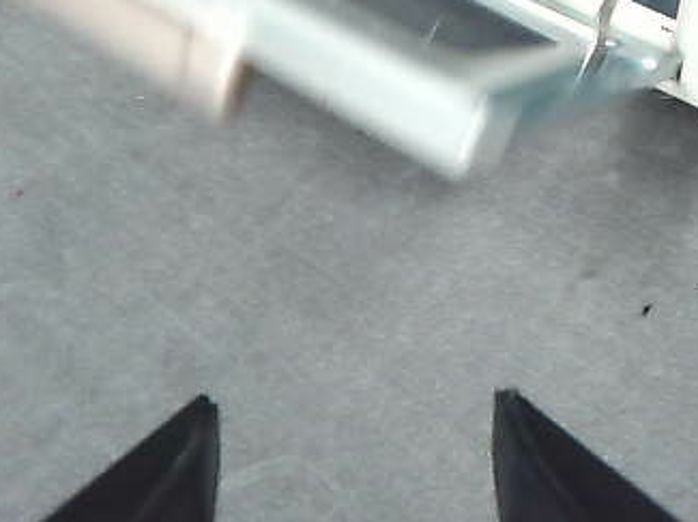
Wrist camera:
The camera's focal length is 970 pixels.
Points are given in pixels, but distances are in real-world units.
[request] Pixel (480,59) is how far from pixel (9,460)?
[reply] Close to 25.0 cm.
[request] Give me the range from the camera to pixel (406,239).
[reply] 38.4 cm, roughly.
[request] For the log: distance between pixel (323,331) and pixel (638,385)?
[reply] I'd say 11.6 cm.
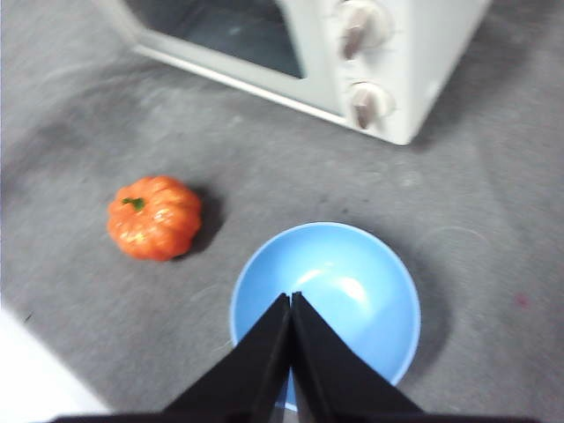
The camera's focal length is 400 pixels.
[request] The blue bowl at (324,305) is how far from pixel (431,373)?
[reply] Close to 9.5 cm.
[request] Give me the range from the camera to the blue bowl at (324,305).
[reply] 33.7 cm, roughly.
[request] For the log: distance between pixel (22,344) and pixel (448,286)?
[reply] I'd say 40.2 cm.
